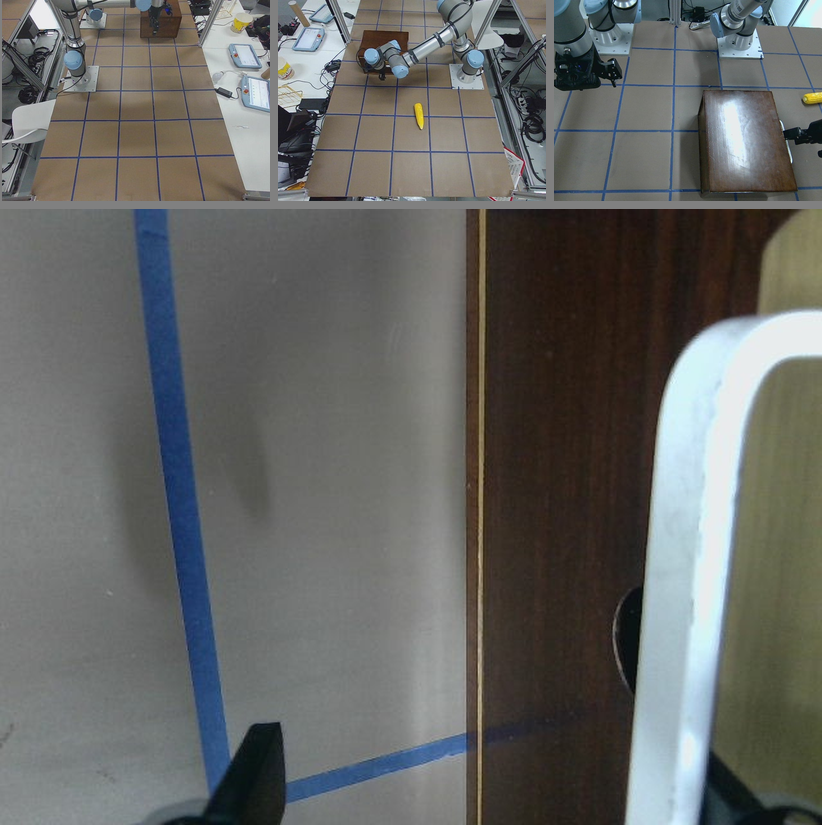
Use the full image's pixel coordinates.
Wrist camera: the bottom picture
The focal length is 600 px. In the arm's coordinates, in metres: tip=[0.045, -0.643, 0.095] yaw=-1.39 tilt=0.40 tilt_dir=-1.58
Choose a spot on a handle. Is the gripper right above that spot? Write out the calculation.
Handle: at (693, 568)
Where the gripper would land: (353, 616)
Offset right in the image ≈ 0.019 m
Offset up in the image ≈ 0.056 m
Image right, in the arm's axes = (cos(yaw), sin(yaw)) = (cos(-1.39), sin(-1.39)) = (0.180, -0.984)
Image up, in the arm's axes = (-sin(yaw), cos(yaw)) = (0.984, 0.180)
Move = offset right * image right + offset up * image up = 0.019 * (0.180, -0.984) + 0.056 * (0.984, 0.180) = (0.059, -0.009) m
New position = tip + move = (0.045, -0.643) + (0.059, -0.009) = (0.104, -0.652) m
Length of the move = sqrt(0.059^2 + (-0.009)^2) = 0.060 m
Lined up (within 0.02 m)? 0.060 >= 0.02, so no
